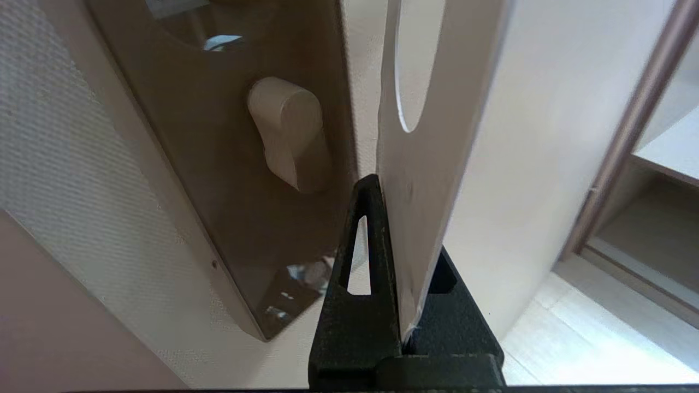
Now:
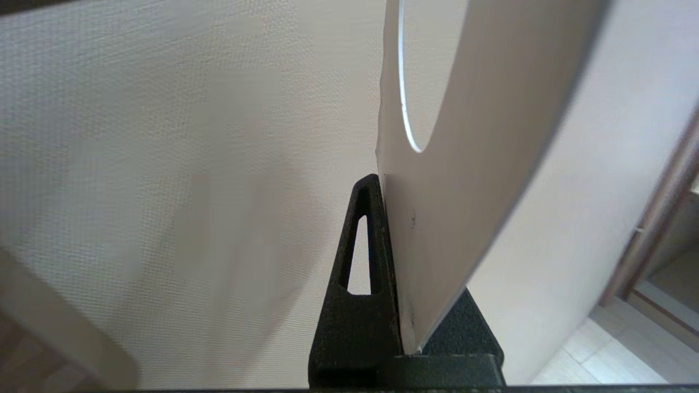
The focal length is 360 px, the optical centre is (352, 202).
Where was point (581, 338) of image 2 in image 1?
[546, 289]
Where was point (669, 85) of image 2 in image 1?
[622, 60]
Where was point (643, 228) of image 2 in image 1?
[596, 188]
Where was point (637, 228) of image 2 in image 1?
[591, 188]
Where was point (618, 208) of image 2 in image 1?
[580, 168]
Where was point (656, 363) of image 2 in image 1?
[609, 305]
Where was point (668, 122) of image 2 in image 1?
[619, 93]
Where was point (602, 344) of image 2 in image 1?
[563, 292]
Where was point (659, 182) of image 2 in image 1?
[608, 147]
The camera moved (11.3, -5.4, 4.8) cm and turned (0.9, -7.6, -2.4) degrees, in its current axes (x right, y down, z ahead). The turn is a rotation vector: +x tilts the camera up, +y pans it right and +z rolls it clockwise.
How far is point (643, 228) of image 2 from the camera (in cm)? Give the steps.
Same point in image 1: (596, 188)
Lens distortion: small
Corrected for the turn = (596, 188) rotated by (-0.9, 7.6, 2.4) degrees = (673, 205)
Parallax in x = 673 - 643 = 30 px
Pixels from centre = 673 - 352 = 321 px
Depth = (focal length · move right - pixels from centre · move ahead) / parallax = (360 · 11.3 - 321 · 4.8) / 30 = (4068 - 1540.8) / 30 = 2527.2 / 30 = 84.2 cm
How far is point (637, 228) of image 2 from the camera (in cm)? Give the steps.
Same point in image 1: (591, 188)
Lens distortion: small
Corrected for the turn = (591, 188) rotated by (-0.9, 7.6, 2.4) degrees = (667, 205)
Parallax in x = 667 - 637 = 30 px
Pixels from centre = 667 - 352 = 315 px
Depth = (focal length · move right - pixels from centre · move ahead) / parallax = (360 · 11.3 - 315 · 4.8) / 30 = (4068 - 1512) / 30 = 2556 / 30 = 85.2 cm
